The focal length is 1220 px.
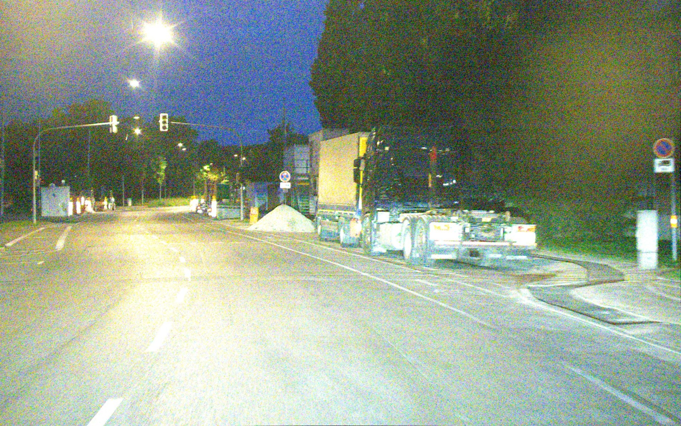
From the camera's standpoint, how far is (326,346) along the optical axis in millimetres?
13081

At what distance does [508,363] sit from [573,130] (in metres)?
25.6

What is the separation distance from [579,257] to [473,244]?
5.62 m

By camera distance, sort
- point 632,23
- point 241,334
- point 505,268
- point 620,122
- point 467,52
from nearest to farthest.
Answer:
point 241,334 → point 505,268 → point 620,122 → point 632,23 → point 467,52

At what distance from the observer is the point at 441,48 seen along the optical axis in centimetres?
5000

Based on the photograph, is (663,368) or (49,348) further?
(49,348)

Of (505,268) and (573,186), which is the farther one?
(573,186)

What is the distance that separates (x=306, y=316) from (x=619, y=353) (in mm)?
4914

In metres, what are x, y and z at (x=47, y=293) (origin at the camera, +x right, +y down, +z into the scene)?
(-5.42, 1.58, 22.65)

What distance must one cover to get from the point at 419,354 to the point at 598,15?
1125 inches

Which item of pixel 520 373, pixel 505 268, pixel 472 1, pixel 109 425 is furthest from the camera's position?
pixel 472 1

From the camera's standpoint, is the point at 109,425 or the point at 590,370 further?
the point at 590,370

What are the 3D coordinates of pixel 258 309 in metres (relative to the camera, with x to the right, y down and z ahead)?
(-1.16, 1.47, 17.78)

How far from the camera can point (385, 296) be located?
20558 mm

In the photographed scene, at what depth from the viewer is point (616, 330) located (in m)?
15.2

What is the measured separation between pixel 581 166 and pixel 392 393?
26.5 meters

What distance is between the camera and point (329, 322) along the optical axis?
15.8 m

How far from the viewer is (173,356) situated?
1226cm

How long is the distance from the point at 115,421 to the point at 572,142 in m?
28.5

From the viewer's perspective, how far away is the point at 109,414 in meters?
8.99

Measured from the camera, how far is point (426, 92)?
191ft

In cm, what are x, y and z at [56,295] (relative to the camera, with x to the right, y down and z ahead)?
(-511, 156, 2207)

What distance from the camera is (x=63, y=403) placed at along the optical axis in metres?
9.60
